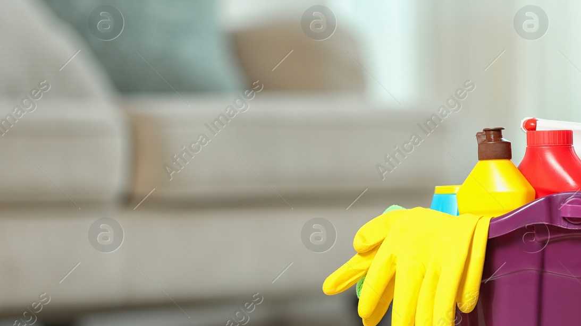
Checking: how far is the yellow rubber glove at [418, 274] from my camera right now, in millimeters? 1148
